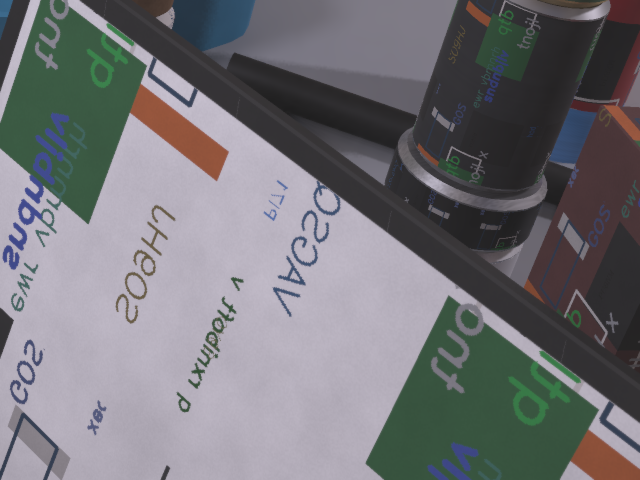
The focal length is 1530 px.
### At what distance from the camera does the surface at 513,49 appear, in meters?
0.753 m

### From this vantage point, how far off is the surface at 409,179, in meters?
0.809 m

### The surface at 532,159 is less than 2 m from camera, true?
yes

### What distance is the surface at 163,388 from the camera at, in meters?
0.539 m

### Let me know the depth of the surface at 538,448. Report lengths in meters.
0.446 m

